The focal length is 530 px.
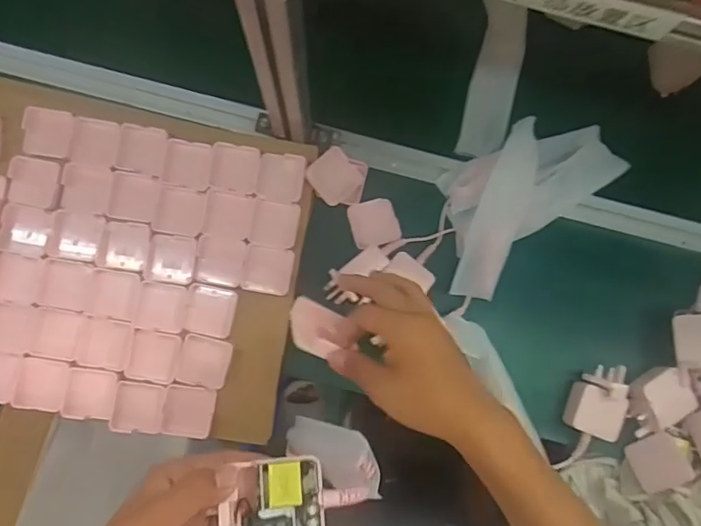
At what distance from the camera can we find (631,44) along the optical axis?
0.771 meters

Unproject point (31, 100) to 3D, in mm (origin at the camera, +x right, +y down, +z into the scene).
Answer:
(-435, -223, 724)

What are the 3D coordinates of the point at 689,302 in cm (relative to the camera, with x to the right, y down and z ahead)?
(44.7, 5.2, 69.8)

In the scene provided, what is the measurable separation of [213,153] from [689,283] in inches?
25.26

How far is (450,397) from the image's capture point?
397 millimetres

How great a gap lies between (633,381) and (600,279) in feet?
0.454

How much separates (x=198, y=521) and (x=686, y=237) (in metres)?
0.731

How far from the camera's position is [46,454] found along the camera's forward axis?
0.870 metres

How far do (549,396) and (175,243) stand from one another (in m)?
0.530

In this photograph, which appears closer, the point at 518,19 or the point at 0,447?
the point at 518,19

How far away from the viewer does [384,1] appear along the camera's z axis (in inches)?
26.86

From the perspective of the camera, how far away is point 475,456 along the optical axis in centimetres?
38.7

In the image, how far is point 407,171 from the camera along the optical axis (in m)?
0.725

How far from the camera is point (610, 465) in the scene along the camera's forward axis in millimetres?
724

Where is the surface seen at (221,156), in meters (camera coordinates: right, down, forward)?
(-0.166, -0.137, 0.682)

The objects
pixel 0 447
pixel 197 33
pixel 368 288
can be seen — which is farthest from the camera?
pixel 197 33

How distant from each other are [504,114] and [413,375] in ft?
1.560

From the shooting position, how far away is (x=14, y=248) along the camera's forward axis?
668 mm

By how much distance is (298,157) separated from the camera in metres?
0.691

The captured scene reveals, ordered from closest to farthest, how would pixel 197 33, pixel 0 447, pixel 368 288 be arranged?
1. pixel 368 288
2. pixel 0 447
3. pixel 197 33

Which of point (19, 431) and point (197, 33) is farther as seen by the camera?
point (197, 33)

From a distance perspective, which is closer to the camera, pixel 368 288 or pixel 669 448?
pixel 368 288

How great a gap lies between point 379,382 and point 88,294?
1.430 feet
